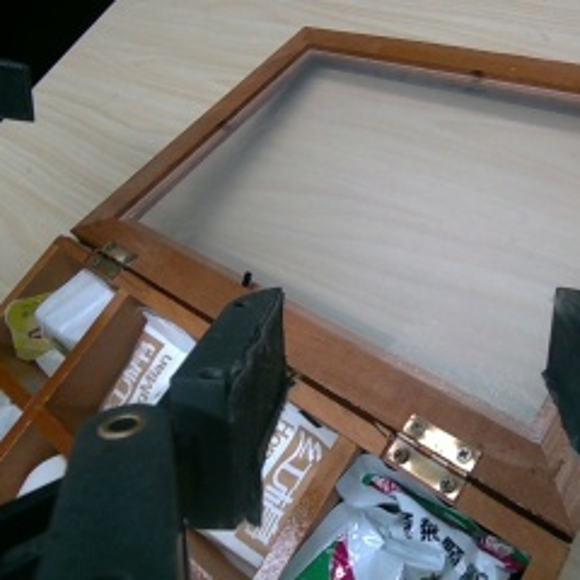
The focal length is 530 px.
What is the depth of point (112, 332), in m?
0.223
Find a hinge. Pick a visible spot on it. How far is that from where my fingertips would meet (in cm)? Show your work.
Where the fingertips would meet: pixel (412, 320), depth ≈ 11.2 cm
Hinge: pixel (426, 453), depth ≈ 15.2 cm
Forward = object depth − fingertip depth = 15.2 − 11.2 = 4.0 cm
Right of the fingertips ≈ 0.7 cm
Down from the fingertips ≈ 4.1 cm
Total distance = √(forward² + right² + down²) = √(4.0² + 0.7² + 4.1²) = 5.8 cm
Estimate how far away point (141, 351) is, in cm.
22.7
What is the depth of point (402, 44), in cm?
29.5
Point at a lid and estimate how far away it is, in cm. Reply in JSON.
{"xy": [419, 182], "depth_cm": 26.6}
